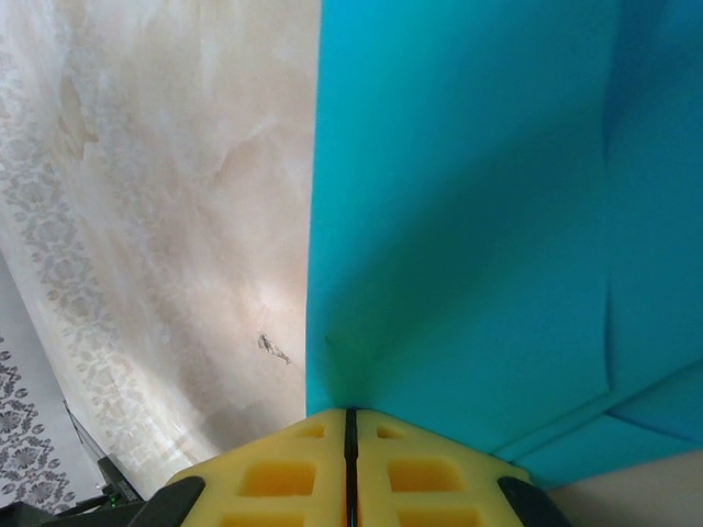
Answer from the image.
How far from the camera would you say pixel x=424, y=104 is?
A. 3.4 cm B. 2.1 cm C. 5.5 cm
C.
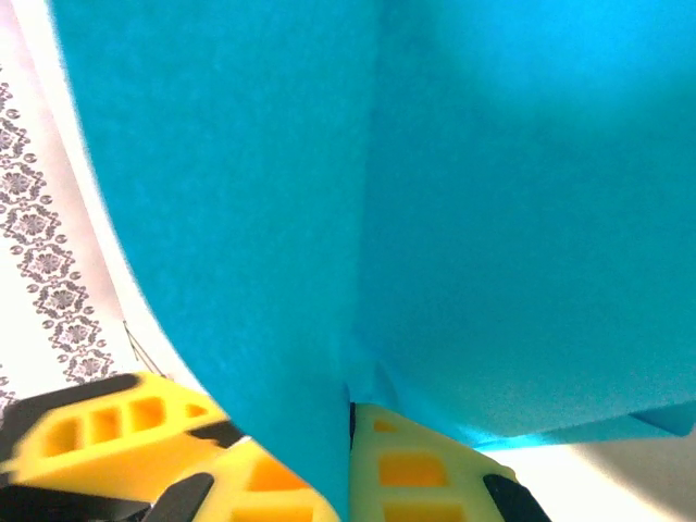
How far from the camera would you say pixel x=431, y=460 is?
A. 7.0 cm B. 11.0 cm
A.
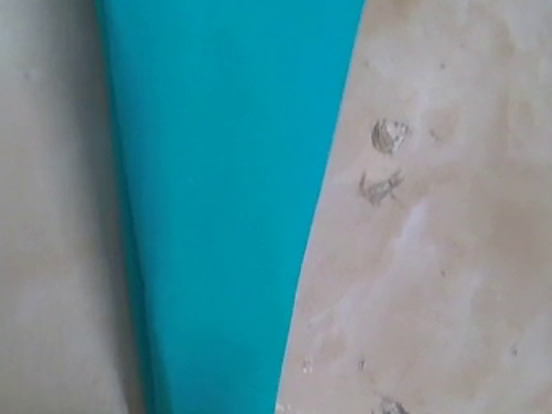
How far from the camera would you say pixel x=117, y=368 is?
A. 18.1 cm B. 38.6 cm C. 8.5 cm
C.
